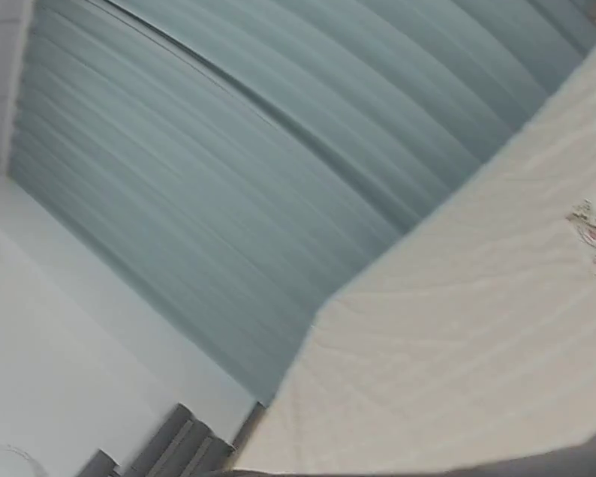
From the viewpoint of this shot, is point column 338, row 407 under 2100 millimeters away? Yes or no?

Yes.

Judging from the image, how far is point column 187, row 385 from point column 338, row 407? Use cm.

~197.1 centimeters.

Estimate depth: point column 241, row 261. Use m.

~2.378 meters.

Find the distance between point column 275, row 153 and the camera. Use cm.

~201.9 centimeters.

